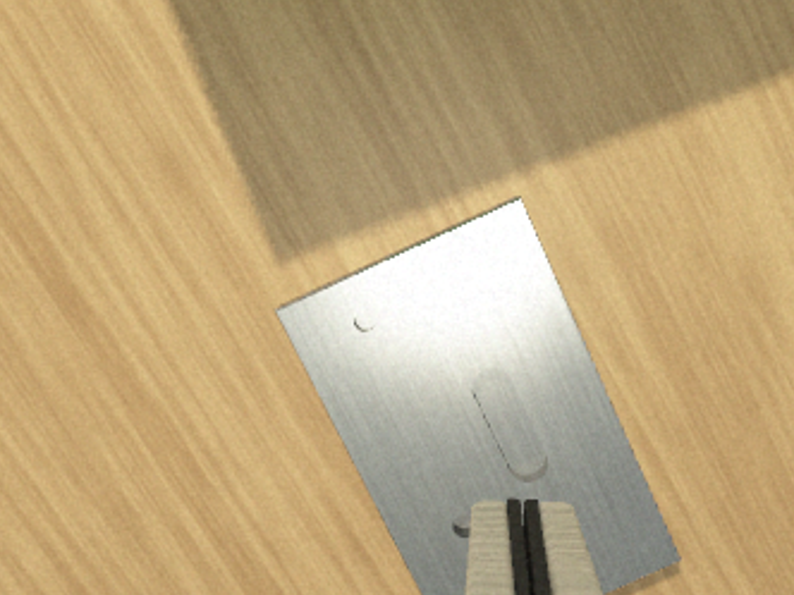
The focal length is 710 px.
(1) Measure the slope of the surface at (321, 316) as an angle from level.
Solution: 0 deg
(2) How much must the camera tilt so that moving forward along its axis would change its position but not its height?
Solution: 79 deg
